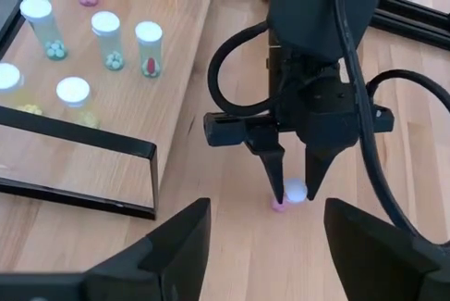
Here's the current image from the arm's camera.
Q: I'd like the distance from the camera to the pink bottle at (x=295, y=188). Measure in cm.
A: Roughly 32.7 centimetres
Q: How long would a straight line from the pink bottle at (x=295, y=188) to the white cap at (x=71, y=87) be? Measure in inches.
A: Roughly 9.3 inches
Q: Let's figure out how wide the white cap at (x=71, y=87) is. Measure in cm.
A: Roughly 2.8 centimetres
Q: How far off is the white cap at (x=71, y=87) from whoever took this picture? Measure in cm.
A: Roughly 26.2 centimetres
